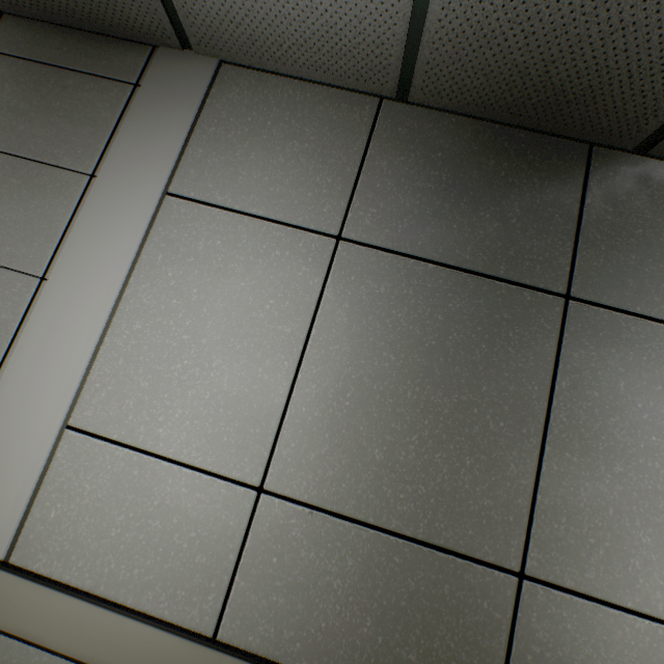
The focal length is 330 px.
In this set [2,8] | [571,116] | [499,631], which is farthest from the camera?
[2,8]

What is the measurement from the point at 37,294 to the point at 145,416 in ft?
2.25

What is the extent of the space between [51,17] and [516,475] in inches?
111

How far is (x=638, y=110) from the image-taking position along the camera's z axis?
1.22 m

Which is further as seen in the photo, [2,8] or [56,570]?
[2,8]

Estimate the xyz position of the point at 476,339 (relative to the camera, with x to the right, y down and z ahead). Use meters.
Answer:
(0.55, 0.03, 1.26)

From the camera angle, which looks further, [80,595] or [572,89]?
[572,89]

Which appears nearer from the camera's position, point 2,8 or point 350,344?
point 350,344

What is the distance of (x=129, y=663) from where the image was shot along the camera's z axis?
1.04m

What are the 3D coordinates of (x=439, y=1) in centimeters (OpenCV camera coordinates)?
(35, -107, 108)

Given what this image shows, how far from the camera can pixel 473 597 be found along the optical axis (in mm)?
1095

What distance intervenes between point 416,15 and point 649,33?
2.33 feet

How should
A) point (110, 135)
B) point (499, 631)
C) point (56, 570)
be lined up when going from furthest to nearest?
point (110, 135)
point (56, 570)
point (499, 631)

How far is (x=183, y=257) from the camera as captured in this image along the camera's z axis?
4.46 ft

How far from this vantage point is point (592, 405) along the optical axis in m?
1.20

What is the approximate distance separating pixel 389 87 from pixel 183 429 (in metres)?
1.62

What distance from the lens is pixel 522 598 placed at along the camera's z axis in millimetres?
1090

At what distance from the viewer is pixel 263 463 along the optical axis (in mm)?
1194

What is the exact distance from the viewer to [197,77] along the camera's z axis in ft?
4.91

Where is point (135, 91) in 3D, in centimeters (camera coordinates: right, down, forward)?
(-90, -110, 152)

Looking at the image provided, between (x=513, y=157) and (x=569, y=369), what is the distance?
2.98ft

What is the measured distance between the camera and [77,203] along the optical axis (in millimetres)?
1414

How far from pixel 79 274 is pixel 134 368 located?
1.48 ft
